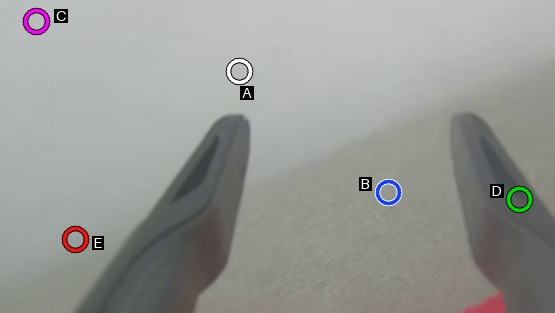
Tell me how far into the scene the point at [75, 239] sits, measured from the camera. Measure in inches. ~23.2 in
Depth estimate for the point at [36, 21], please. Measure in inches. ~18.7 in
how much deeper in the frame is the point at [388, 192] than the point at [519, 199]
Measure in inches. ~12.0 in
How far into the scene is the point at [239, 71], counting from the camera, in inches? ~21.3 in
